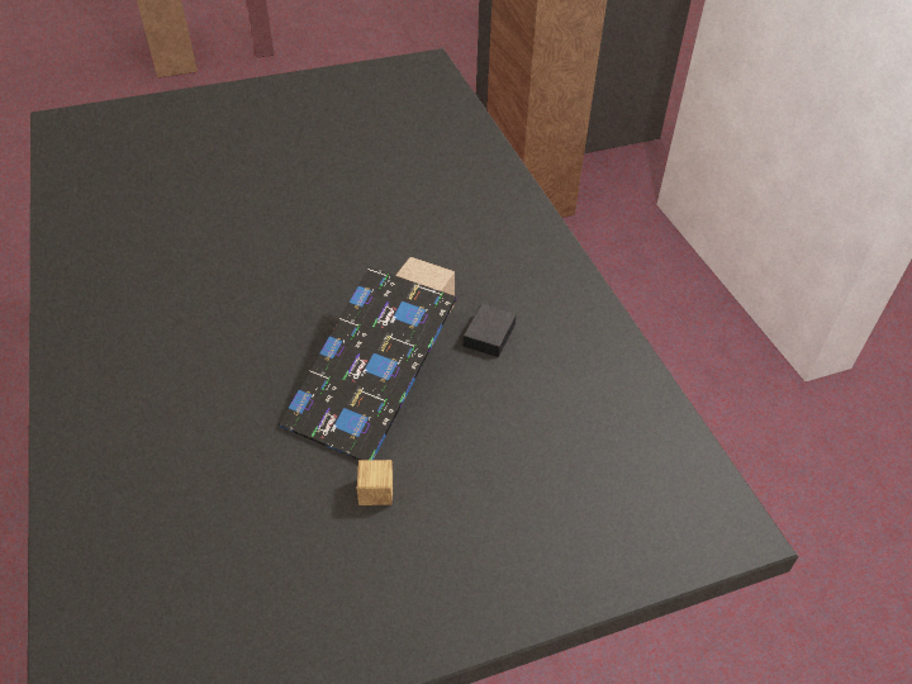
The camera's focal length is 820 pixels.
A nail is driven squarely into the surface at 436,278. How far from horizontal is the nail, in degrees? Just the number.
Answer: 90
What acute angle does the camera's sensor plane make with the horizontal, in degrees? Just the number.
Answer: 43
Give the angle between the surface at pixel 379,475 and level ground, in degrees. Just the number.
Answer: 0
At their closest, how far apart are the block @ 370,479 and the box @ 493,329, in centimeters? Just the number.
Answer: 17.4
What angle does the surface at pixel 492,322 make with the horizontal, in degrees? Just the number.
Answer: 0
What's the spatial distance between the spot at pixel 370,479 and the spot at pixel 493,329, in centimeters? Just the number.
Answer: 22.2
